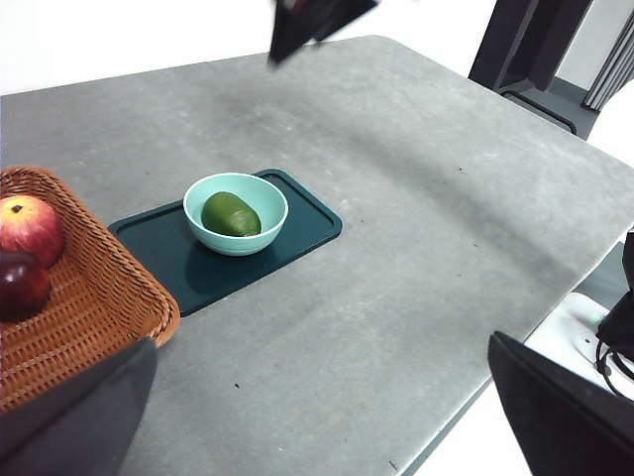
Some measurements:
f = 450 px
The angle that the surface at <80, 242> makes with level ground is 67 degrees.
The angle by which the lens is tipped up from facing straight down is 48 degrees.
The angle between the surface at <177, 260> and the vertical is 88 degrees.
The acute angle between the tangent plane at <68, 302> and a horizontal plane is 1 degree.
